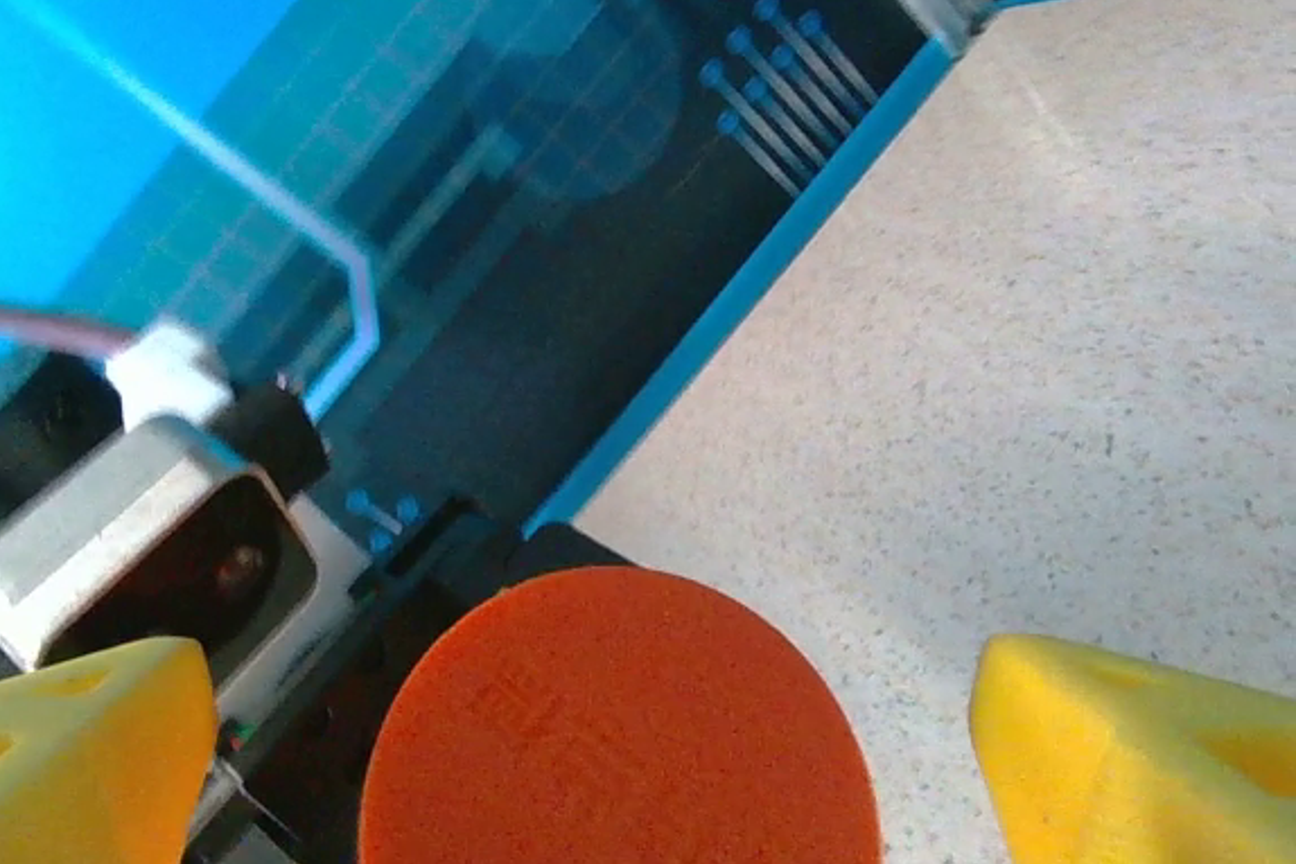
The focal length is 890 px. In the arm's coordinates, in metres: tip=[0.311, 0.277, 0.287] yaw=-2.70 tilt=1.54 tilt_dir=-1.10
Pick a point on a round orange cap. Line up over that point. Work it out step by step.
Round orange cap: at (619, 738)
Spot straight below the gripper: (590, 682)
Gap right in the image ≈ 0.003 m
Gap up in the image ≈ -0.009 m
Image right, in the arm's axes = (cos(yaw), sin(yaw)) = (cos(-2.70), sin(-2.70)) = (-0.904, -0.427)
Image up, in the arm's axes = (-sin(yaw), cos(yaw)) = (0.427, -0.904)
Move = gap right × image right + gap up × image up = 0.003 × (-0.904, -0.427) + (-0.009) × (0.427, -0.904) = (-0.007, 0.007) m
New position = tip + move = (0.311, 0.277) + (-0.007, 0.007) = (0.304, 0.284) m
Length of the move = √((-0.007)² + 0.007²) = 0.010 m
Lined up before moving (within 0.02 m)? 0.010 < 0.02, so yes
